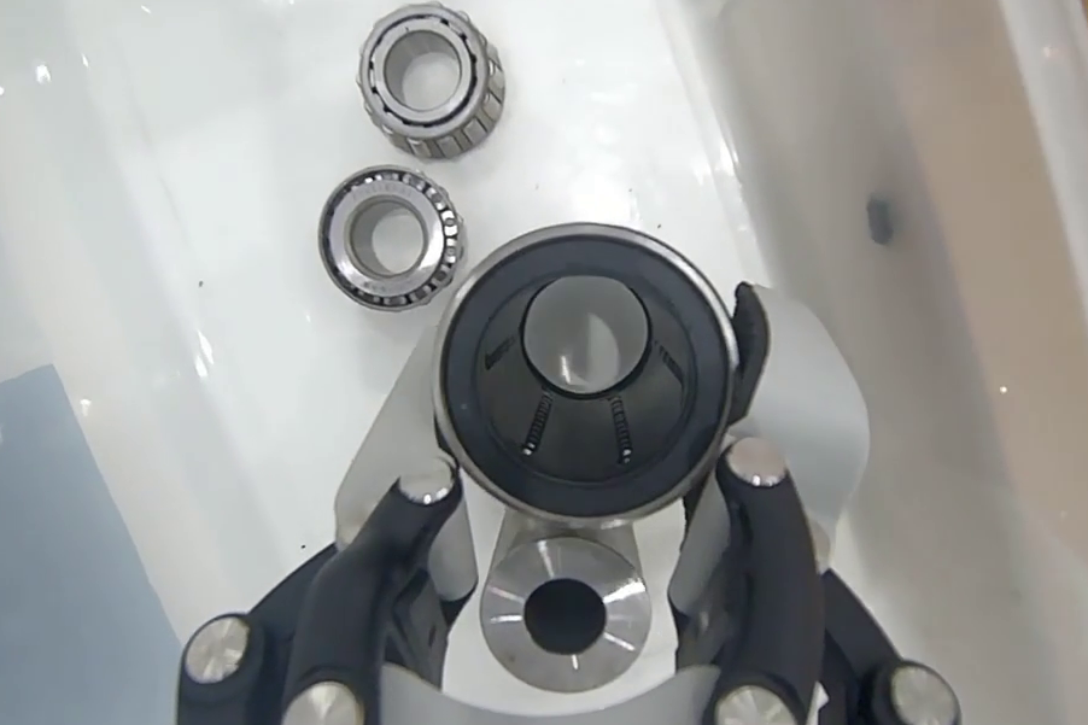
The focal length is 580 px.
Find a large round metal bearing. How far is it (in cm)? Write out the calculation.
Position in the image: (432, 79)
Opposite edges: (379, 21), (481, 140)
Apparent size = √((481 − 379)² + (140 − 21)²) = 157 px
True size ≈ 3.9 cm
Distance = focal length × true size ÷ apparent size = 580 × 3.9 ÷ 157 = 14.4 cm
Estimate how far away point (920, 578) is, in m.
0.149
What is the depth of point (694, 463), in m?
0.095
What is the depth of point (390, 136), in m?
0.154
